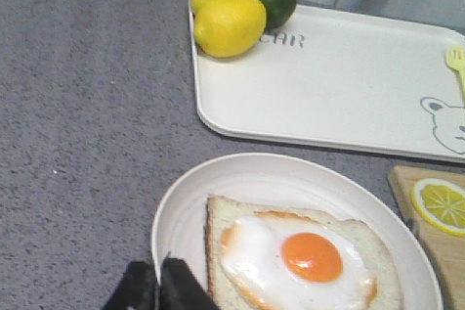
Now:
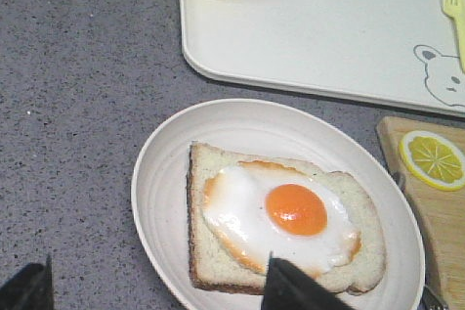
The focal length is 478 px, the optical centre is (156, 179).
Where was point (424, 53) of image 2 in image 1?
[431, 105]
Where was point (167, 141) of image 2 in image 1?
[184, 194]
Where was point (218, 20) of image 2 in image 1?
[229, 81]
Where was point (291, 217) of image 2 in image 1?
[307, 264]
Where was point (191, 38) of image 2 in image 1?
[206, 99]
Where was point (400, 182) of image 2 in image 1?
[413, 229]
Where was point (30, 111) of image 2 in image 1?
[56, 171]
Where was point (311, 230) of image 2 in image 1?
[327, 277]
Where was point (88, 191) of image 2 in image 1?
[110, 243]
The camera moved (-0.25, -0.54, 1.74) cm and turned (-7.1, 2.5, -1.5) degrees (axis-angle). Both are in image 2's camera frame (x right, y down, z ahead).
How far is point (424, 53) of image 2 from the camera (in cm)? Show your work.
Match in image 1: (431, 105)
Lens distortion: small
Corrected for the turn = (431, 105) rotated by (7.1, -2.5, 1.5) degrees = (413, 52)
Disparity in x = 413 - 424 = -11 px
Pixels from centre = 413 - 156 = 257 px
Depth = (focal length * move right - pixels from centre * move ahead) / disparity = (478 * (-0.25) - 257 * 1.74) / (-11) = (-119.5 - 447.18) / (-11) = -566.68 / (-11) = 51.5 cm
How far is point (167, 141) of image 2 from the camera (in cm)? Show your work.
Match in image 1: (184, 194)
Lens distortion: small
Corrected for the turn = (184, 194) rotated by (7.1, -2.5, 1.5) degrees = (164, 135)
Disparity in y = 135 - 141 = -6 px, too small to triangulate
Depth by eye: about 34.3 cm
